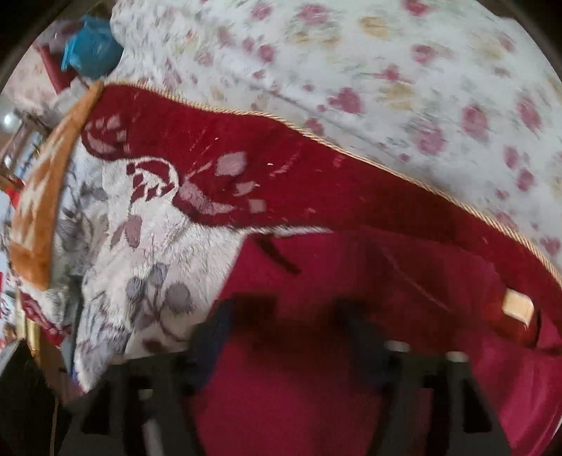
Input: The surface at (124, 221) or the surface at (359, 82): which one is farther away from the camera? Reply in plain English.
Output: Checking the surface at (124, 221) against the surface at (359, 82), the farther from the camera turns out to be the surface at (124, 221).
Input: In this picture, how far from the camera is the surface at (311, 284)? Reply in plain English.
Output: The camera is separated from the surface at (311, 284) by 122 mm.
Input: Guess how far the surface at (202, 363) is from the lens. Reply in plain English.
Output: The distance between the lens and the surface at (202, 363) is 70 mm.
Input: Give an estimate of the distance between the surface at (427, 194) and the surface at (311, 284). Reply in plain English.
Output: The surface at (311, 284) lies at a distance from the surface at (427, 194) of about 136 mm.
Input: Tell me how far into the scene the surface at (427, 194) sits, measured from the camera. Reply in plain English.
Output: The distance between the lens and the surface at (427, 194) is 157 mm.
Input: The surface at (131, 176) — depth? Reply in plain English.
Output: From the lens, the surface at (131, 176) is about 238 mm away.
